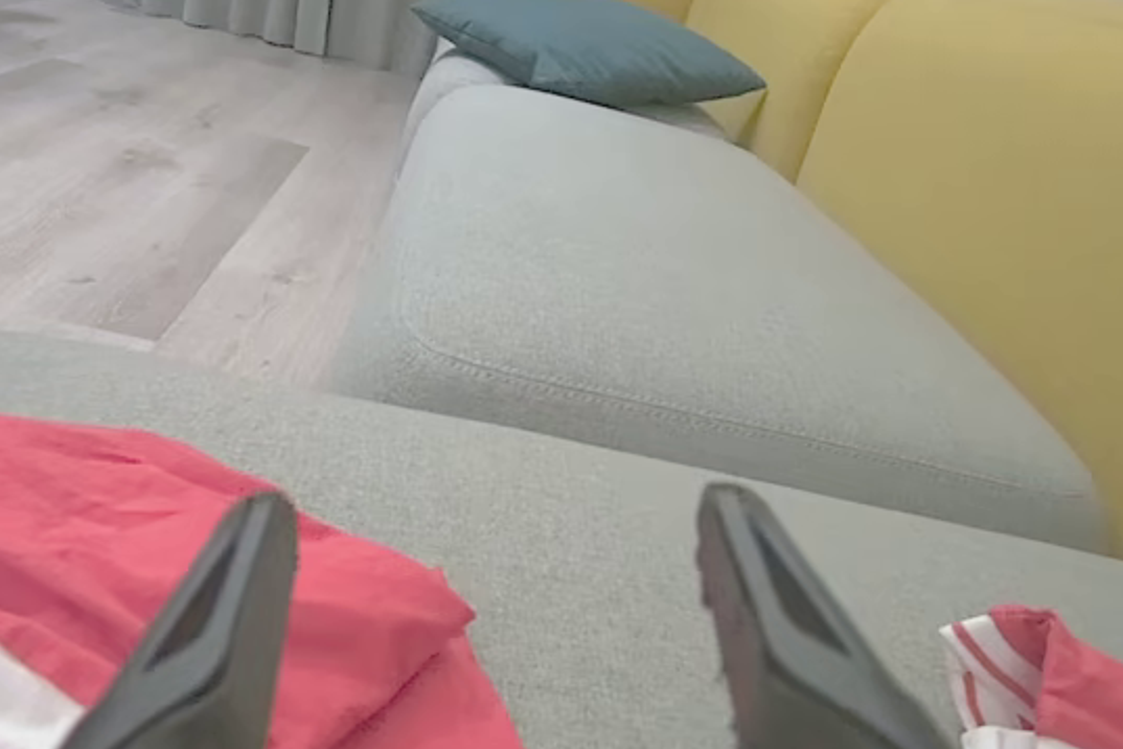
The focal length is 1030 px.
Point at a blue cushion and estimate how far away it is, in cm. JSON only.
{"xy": [594, 44], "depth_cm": 169.5}
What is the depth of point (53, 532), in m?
0.264
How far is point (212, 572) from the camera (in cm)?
9.0
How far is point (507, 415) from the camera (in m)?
0.663
